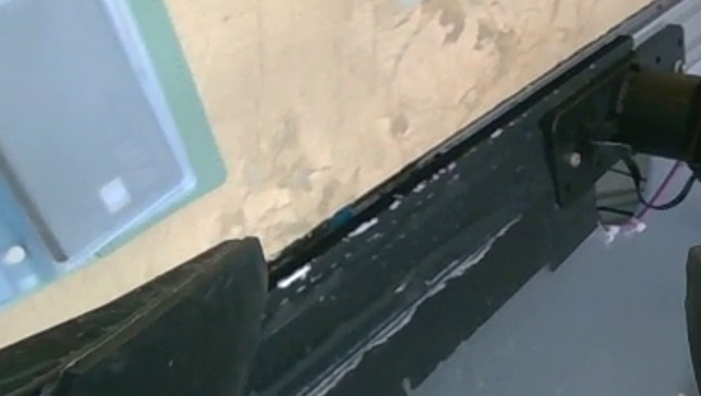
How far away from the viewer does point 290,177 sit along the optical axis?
1.233ft

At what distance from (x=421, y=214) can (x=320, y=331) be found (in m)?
0.08

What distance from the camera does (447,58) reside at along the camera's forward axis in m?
0.43

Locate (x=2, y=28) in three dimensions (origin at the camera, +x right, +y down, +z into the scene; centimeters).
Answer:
(-10.8, -5.5, 27.6)

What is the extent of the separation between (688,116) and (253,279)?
0.43m

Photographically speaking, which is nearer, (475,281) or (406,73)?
(406,73)

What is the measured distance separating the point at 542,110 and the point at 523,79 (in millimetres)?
26

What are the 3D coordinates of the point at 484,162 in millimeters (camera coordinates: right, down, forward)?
(80, -21, 469)

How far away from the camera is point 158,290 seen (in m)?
0.12

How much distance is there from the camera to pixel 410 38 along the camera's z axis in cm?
40.7

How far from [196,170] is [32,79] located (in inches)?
2.88

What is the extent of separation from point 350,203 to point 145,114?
0.409ft

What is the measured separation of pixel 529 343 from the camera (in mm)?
544

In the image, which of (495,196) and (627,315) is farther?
(627,315)

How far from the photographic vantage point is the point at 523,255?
1.694 ft

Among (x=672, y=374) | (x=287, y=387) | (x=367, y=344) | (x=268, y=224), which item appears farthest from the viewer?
(x=672, y=374)

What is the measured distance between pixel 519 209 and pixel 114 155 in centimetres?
27.2

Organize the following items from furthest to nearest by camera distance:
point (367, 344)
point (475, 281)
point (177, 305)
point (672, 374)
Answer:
1. point (672, 374)
2. point (475, 281)
3. point (367, 344)
4. point (177, 305)

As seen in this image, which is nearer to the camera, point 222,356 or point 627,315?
point 222,356

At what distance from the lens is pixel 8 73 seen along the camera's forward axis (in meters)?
0.28

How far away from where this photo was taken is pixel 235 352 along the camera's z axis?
5.47 inches

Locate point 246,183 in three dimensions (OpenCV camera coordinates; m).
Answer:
(-0.042, -0.007, 0.359)

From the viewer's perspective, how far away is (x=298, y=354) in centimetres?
39.9
